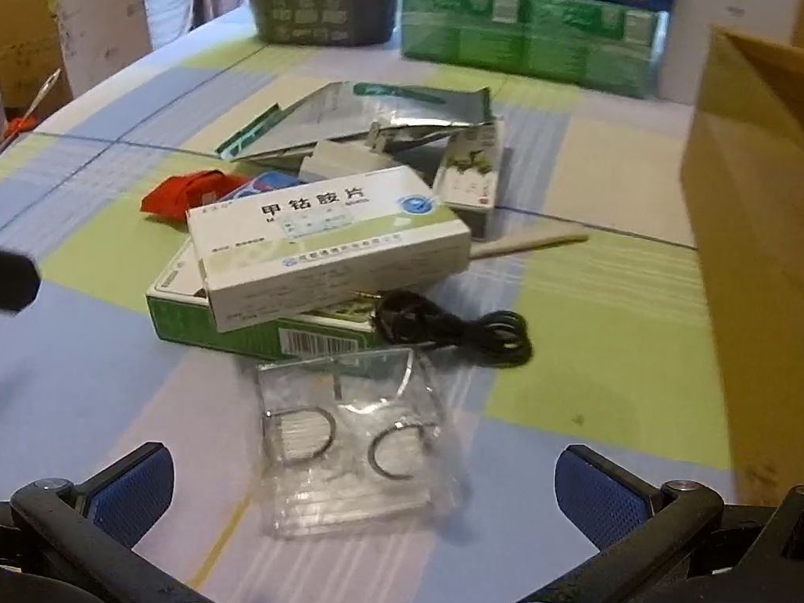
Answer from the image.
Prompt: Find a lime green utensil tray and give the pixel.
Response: lime green utensil tray not found

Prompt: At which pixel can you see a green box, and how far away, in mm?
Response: <273, 328>, 259 millimeters

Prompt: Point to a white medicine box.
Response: <328, 245>

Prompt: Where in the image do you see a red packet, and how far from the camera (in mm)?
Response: <183, 191>, 362 millimeters

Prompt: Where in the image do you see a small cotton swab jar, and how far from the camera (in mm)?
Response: not visible

